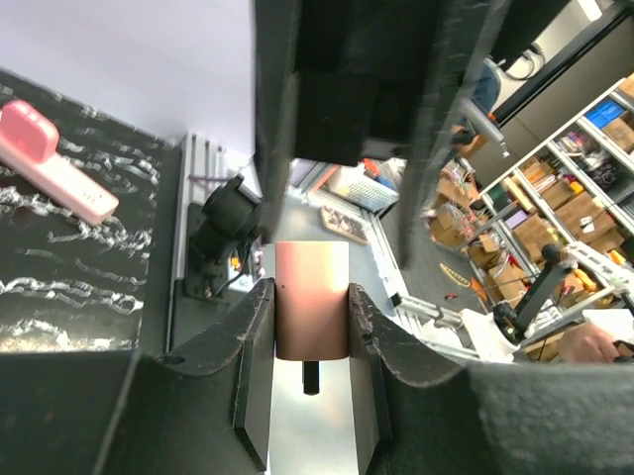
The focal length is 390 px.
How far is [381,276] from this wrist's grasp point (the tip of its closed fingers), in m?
0.812

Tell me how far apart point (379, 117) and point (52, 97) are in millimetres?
660

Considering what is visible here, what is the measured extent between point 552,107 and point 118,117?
453.4 centimetres

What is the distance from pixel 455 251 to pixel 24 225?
12.656ft

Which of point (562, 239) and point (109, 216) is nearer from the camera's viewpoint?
point (109, 216)

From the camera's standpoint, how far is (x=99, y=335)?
0.444 m

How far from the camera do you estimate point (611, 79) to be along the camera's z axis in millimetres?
3675

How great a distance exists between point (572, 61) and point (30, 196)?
4.968 metres

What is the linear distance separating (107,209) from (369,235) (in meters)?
0.662

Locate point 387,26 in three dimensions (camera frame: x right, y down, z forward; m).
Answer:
(0.031, -0.097, 0.172)

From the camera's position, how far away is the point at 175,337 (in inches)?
19.75

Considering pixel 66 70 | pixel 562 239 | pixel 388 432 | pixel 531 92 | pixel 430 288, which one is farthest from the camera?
pixel 531 92

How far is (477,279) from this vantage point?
381.8 cm

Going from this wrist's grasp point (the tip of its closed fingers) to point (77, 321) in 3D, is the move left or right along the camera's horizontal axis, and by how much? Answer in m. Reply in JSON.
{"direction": "left", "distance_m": 0.274}

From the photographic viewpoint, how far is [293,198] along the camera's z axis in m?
0.914

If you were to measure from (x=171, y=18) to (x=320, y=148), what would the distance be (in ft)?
1.951

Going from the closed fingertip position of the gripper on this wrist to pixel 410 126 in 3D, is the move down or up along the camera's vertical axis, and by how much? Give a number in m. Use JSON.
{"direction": "up", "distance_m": 0.079}

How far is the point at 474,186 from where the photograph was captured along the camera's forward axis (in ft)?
13.615

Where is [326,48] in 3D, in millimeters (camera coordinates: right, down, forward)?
(4, -90, 181)

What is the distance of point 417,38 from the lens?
6.83 inches

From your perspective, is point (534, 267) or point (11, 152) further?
point (534, 267)

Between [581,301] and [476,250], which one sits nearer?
[581,301]

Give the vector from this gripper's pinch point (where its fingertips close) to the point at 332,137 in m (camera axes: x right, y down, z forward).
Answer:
(0.009, -0.075, 0.059)

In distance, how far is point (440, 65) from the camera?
16.0 centimetres

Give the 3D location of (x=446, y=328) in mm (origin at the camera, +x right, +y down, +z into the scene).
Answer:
(325, 221, 980)

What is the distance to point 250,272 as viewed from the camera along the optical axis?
2.180 ft

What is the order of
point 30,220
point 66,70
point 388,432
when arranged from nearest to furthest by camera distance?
1. point 388,432
2. point 30,220
3. point 66,70
